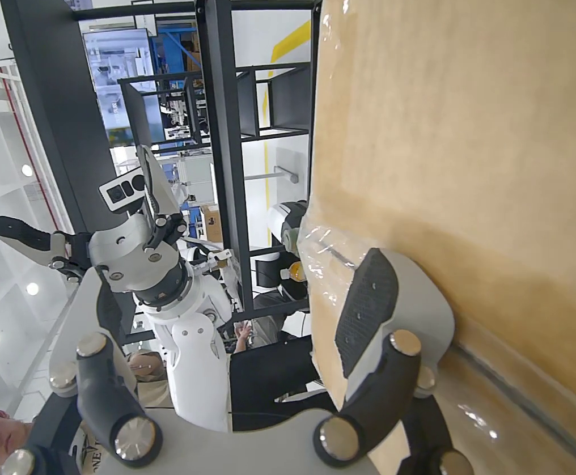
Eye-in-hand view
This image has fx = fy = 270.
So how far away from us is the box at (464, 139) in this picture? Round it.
0.08 m
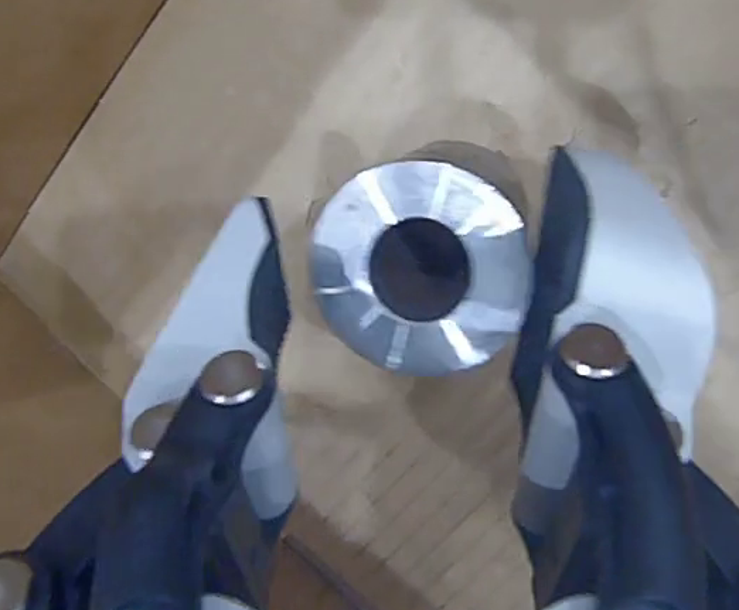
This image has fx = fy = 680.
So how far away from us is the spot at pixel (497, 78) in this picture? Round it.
0.15 m
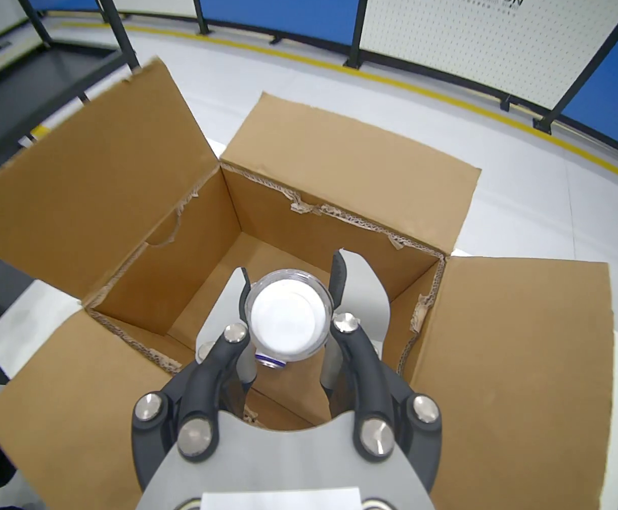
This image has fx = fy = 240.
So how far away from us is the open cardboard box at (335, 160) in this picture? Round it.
0.30 m
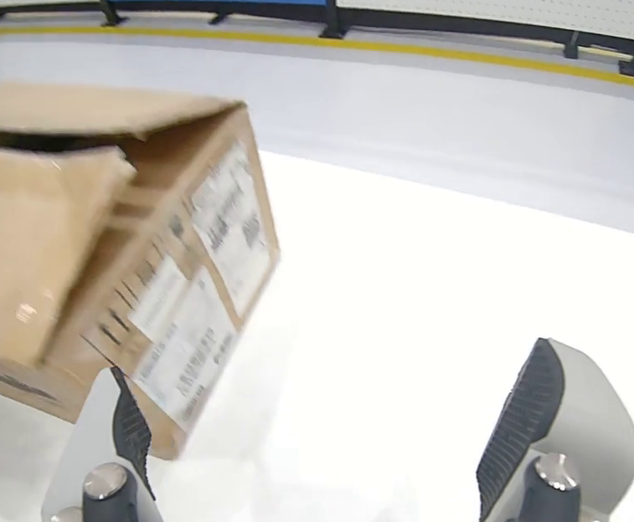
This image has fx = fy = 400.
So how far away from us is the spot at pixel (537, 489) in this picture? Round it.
0.06 m
